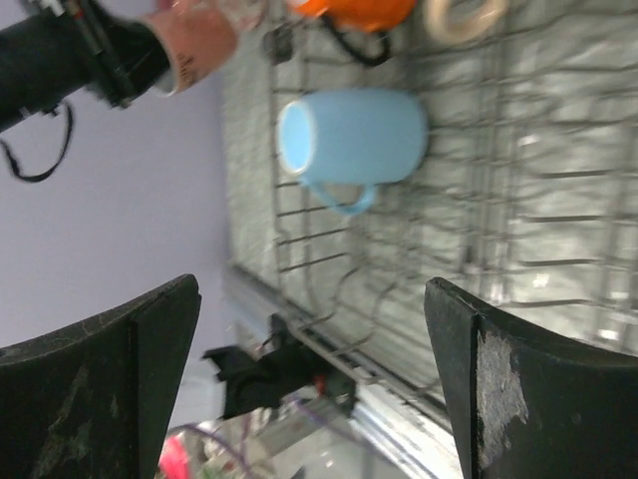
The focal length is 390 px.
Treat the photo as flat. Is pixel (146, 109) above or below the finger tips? above
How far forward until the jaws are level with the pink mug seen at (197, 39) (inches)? 10 inches
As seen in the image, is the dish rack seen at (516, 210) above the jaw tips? yes
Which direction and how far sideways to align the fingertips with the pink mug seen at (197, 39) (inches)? left 4 inches
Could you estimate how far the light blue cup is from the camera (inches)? 12 inches
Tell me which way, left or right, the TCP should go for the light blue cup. right
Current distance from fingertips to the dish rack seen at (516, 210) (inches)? 8 inches
